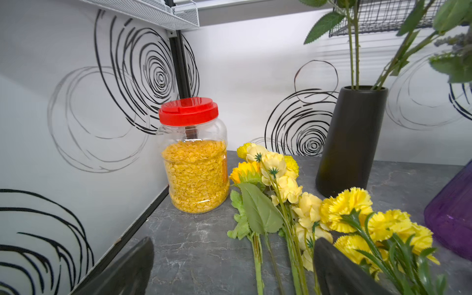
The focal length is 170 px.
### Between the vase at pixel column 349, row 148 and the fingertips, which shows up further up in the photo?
the vase at pixel column 349, row 148

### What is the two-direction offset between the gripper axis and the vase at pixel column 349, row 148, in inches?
right 8.4 in / down 1.9 in

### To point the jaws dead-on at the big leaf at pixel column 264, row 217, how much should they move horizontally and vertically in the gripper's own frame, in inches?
right 2.0 in / down 5.1 in

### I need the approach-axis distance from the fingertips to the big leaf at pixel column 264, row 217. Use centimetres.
13.4 cm

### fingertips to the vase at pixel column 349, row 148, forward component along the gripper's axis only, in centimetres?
21.2 cm

